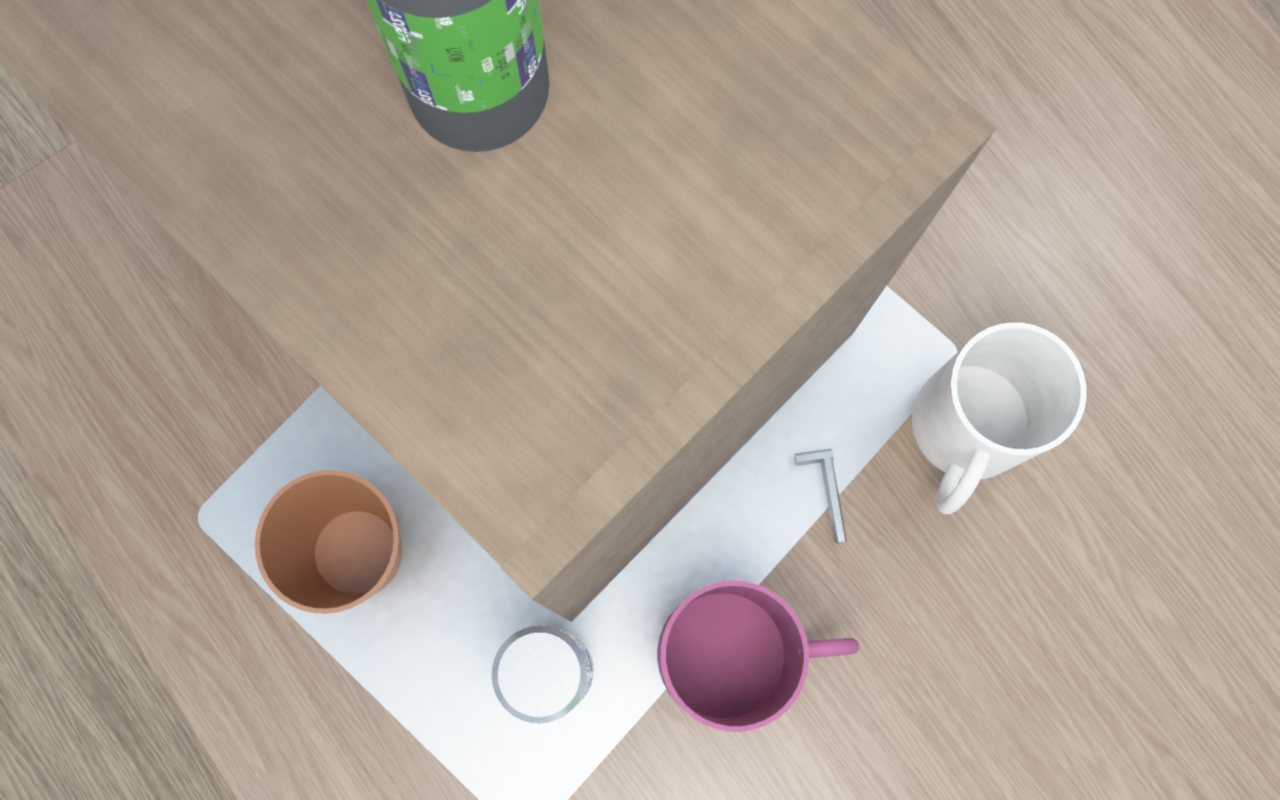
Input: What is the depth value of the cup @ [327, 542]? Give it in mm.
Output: 851
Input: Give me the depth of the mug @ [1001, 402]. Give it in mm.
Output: 873
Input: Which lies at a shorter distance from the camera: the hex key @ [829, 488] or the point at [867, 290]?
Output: point at [867, 290]
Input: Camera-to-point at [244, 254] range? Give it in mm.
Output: 528
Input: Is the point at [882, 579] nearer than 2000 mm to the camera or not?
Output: yes
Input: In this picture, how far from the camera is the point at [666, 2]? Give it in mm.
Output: 551
